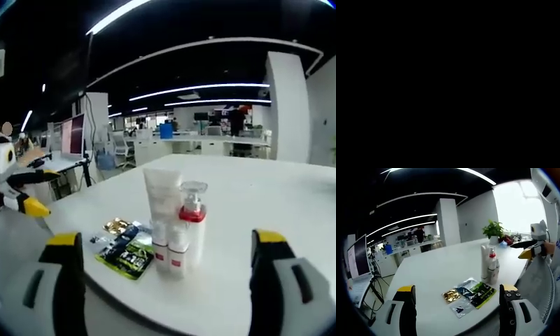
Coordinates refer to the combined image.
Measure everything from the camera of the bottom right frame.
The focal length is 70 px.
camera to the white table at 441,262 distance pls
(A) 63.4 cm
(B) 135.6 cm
(A)
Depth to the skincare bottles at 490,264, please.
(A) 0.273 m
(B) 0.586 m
(A)
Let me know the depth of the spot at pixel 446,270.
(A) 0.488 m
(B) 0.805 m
(A)
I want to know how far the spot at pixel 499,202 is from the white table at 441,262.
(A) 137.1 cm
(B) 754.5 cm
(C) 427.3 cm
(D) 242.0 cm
(D)
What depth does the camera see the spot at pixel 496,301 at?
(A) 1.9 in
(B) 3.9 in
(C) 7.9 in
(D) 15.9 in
(C)
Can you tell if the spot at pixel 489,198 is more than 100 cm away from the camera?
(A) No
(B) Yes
(B)
